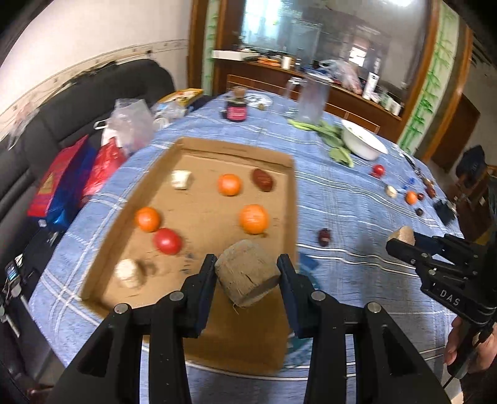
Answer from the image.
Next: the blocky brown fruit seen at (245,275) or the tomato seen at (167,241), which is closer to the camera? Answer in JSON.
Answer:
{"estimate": "blocky brown fruit"}
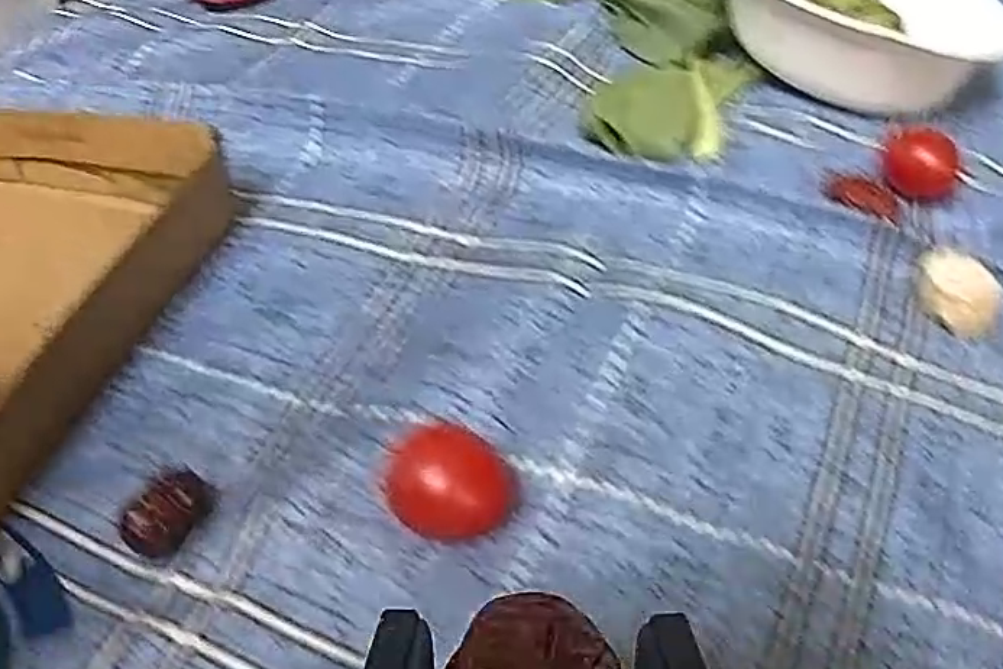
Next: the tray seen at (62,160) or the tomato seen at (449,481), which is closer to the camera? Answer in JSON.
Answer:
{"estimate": "tomato"}
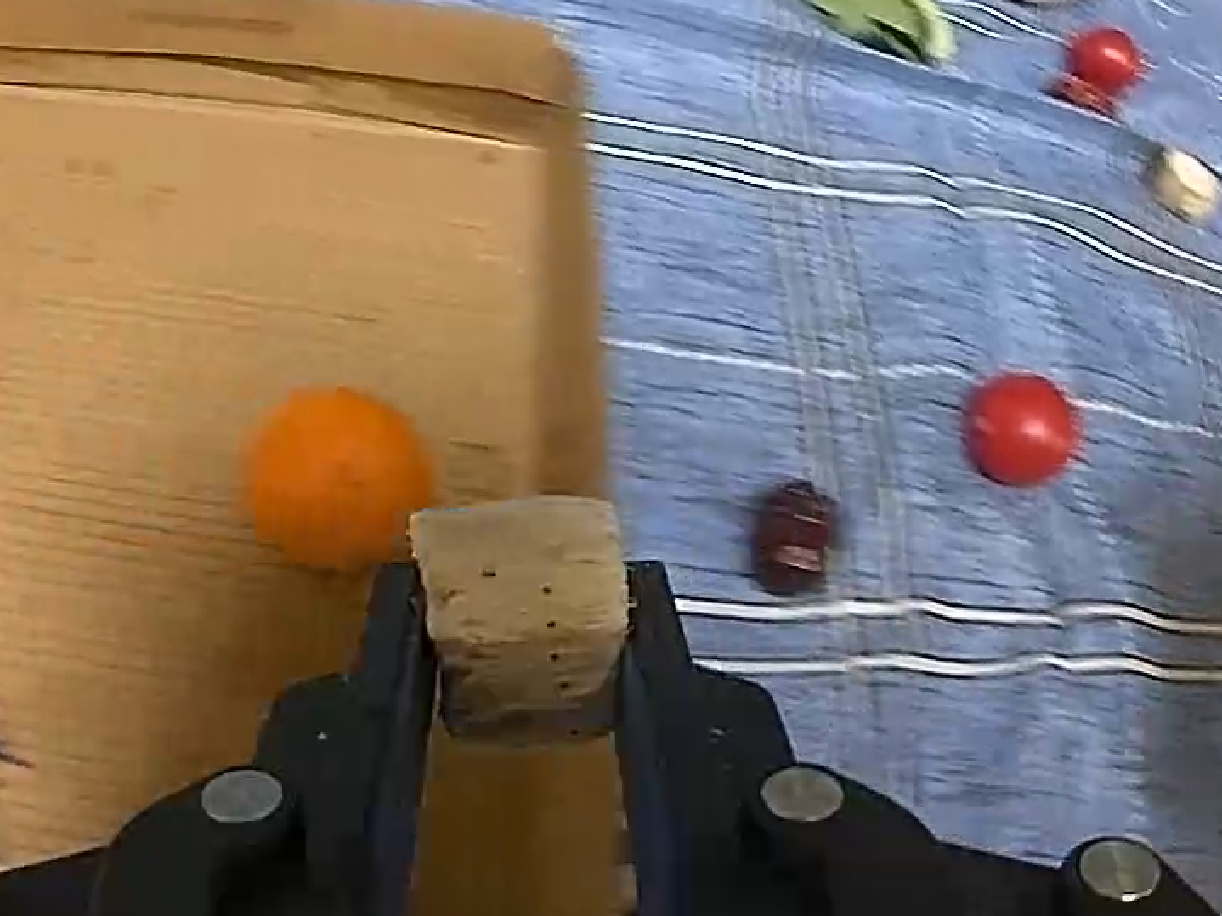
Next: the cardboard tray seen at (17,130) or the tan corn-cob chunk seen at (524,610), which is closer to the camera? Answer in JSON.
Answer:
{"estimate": "tan corn-cob chunk"}
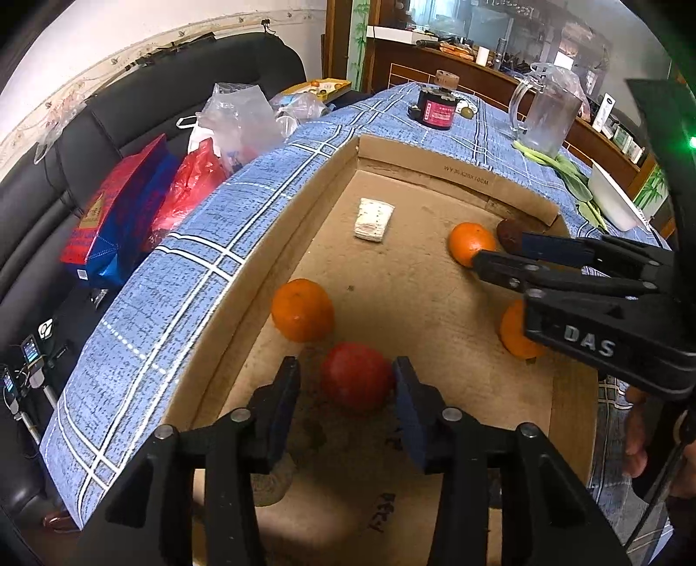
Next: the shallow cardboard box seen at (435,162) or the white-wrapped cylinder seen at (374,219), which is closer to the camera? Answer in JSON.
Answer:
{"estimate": "white-wrapped cylinder"}
